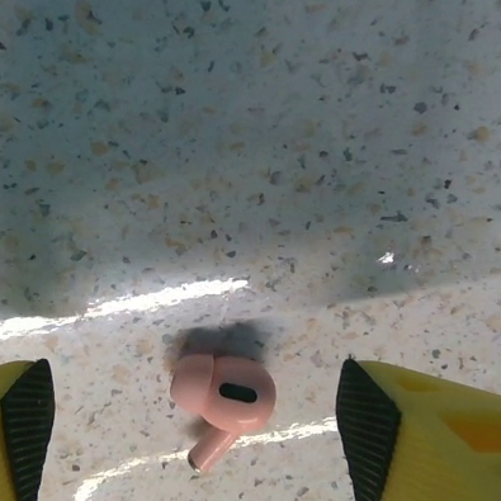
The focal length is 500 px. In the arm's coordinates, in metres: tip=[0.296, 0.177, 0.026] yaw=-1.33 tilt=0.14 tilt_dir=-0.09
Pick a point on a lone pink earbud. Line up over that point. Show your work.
Lone pink earbud: pixel (221, 390)
Where the gripper would land: (190, 334)
Gap right in the picture: about 0.006 m
Gap up in the picture: about -0.009 m
Picture right, in the arm's axes = (cos(yaw), sin(yaw)) = (cos(-1.33), sin(-1.33)) = (0.238, -0.971)
Picture up, in the arm's axes = (-sin(yaw), cos(yaw)) = (0.971, 0.238)
Move = gap right * picture right + gap up * picture up = 0.006 * (0.238, -0.971) + (-0.009) * (0.971, 0.238) = (-0.007, -0.008) m
Goal = tip + move = (0.296, 0.177) + (-0.007, -0.008) = (0.289, 0.169) m
Distance to move = sqrt((-0.007)^2 + (-0.008)^2) = 0.011 m
Lined up before moving (within 0.02 m)? 0.011 < 0.02, so yes
